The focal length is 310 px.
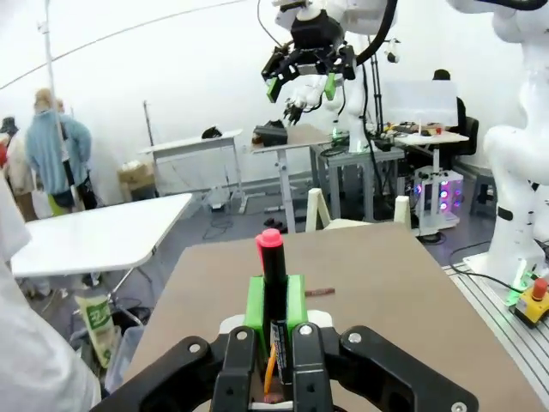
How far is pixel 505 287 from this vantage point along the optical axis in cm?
63.1

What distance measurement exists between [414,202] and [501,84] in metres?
1.82

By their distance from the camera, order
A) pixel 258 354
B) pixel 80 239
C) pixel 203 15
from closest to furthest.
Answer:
pixel 258 354
pixel 80 239
pixel 203 15

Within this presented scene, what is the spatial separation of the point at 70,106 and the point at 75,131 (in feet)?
7.72

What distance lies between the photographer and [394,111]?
2374mm

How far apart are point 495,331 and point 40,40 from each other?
566.8 cm

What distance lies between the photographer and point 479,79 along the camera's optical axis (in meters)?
2.90

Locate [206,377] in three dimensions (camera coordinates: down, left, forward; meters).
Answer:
(0.062, 0.027, 0.105)

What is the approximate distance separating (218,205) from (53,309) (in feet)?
6.77

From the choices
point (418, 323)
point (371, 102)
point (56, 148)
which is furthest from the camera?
point (371, 102)

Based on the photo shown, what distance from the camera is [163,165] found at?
13.061ft

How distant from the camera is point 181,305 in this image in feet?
1.93

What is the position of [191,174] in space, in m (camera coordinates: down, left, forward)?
(-0.529, 1.136, 4.051)

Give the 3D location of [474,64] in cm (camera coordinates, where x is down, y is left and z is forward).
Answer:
(-179.6, -238.5, 290.6)

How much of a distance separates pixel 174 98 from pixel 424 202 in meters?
3.24

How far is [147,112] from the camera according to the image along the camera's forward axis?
3792mm

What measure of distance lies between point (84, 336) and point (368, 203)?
217.8cm

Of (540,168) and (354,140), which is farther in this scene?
(354,140)

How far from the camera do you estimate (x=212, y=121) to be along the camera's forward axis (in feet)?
12.79

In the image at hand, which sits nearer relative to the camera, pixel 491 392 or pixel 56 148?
pixel 491 392

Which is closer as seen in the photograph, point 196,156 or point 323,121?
point 323,121

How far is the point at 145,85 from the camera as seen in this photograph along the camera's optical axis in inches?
144.06

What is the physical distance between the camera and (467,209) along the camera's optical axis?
108.61 inches
